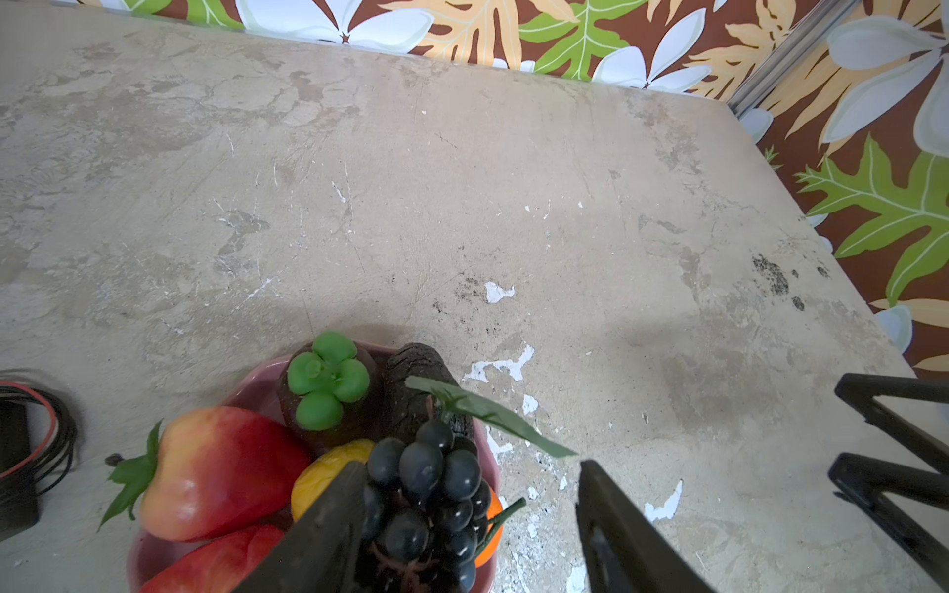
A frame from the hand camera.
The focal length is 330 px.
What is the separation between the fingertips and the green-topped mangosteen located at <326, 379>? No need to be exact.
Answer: 11cm.
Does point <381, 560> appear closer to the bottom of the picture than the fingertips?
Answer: Yes.
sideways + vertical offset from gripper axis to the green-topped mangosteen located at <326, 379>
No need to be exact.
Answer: Left 8cm / down 3cm.
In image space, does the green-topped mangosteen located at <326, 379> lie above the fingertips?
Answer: Yes.
